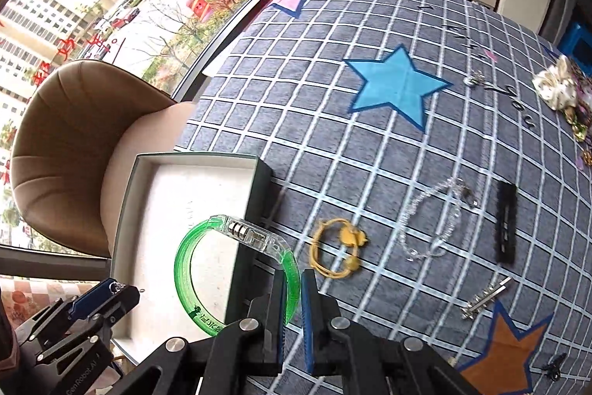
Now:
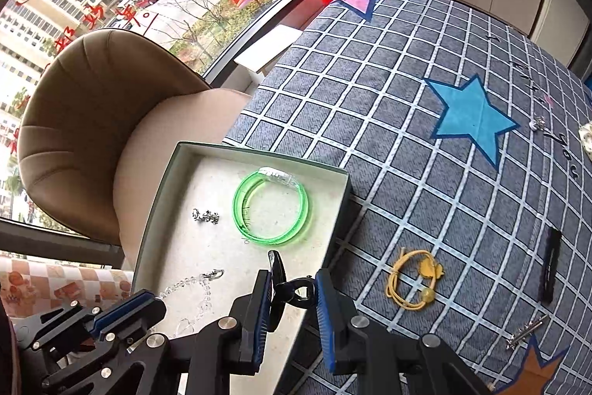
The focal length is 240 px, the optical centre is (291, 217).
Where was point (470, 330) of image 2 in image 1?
[410, 298]
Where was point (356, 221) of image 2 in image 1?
[277, 200]
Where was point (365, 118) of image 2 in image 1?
[284, 108]
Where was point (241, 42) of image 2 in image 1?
[208, 53]
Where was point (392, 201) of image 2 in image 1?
[309, 178]
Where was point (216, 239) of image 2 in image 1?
[171, 232]
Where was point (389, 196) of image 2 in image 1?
[306, 173]
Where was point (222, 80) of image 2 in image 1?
[194, 92]
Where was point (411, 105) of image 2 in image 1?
[328, 87]
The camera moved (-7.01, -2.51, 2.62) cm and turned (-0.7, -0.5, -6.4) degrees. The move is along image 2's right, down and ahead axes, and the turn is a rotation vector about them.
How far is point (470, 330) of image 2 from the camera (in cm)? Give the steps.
In image 1: (410, 298)
Lens distortion: too large to triangulate
Depth ≈ 16.1 cm
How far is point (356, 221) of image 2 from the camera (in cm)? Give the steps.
In image 1: (277, 200)
Lens distortion: small
With the camera's turn undone = (277, 200) rotated by (0.7, 0.5, 6.4) degrees = (281, 196)
Disparity in x = 281 − 356 = -75 px
Pixels from centre = 281 − 291 = -10 px
Depth = (focal length × move right − pixels from centre × move ahead) / disparity = (240 × (-7.01) − (-10) × 2.62) / (-75) = (-1682.4 − (-26.2)) / (-75) = -1656.2 / (-75) = 22.1 cm
